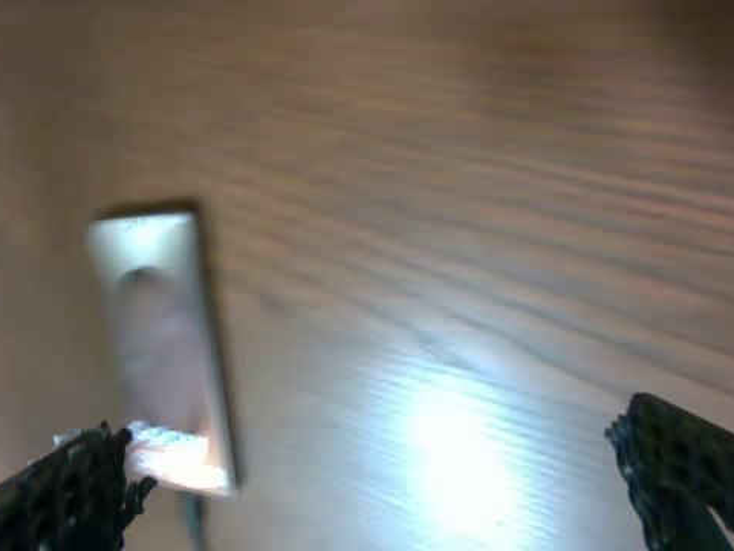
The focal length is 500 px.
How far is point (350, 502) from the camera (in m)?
0.25
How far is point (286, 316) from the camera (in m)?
0.25
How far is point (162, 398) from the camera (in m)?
0.28
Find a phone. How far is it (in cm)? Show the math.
Location: (149, 239)
Edges: (143, 205), (177, 488)
Size in pixels = sqrt((177 - 143)^2 + (488 - 205)^2) = 285 px
Physical size: about 16.7 cm
Distance from the camera = focal length * physical size / size in pixels = 500 * 16.7 / 285 = 29.3 cm
